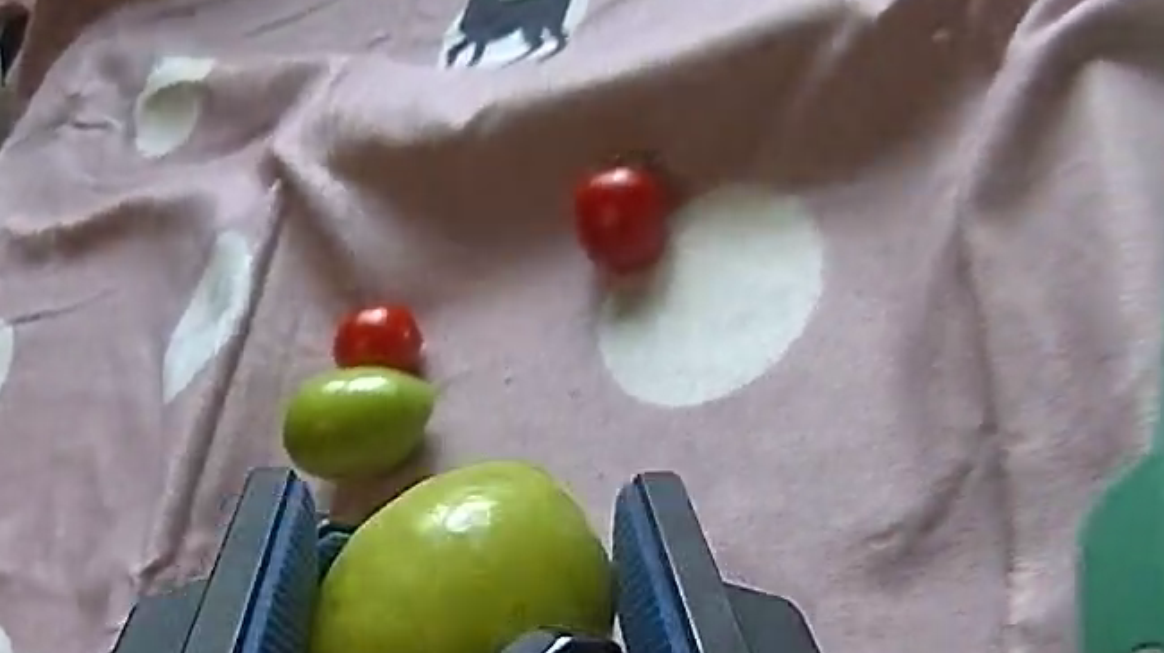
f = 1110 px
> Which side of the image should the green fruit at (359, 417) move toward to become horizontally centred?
right
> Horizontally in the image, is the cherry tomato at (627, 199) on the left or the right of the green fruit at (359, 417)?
right
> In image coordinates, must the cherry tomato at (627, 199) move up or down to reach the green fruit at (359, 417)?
down
